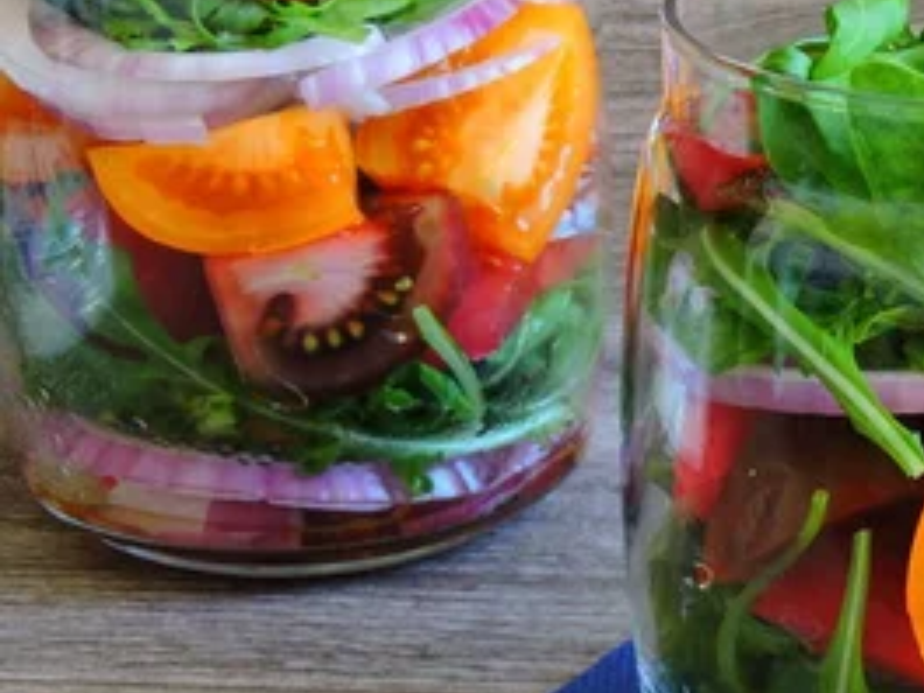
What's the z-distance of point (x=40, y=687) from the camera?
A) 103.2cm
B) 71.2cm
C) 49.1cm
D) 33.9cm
B) 71.2cm
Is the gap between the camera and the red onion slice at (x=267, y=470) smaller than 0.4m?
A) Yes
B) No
B) No
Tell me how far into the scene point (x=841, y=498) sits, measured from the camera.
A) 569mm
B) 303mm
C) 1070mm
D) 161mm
A) 569mm
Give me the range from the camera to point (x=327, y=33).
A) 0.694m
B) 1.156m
A) 0.694m
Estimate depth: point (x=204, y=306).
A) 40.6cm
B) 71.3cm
B) 71.3cm
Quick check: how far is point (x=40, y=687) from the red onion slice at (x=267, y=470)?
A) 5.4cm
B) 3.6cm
A) 5.4cm
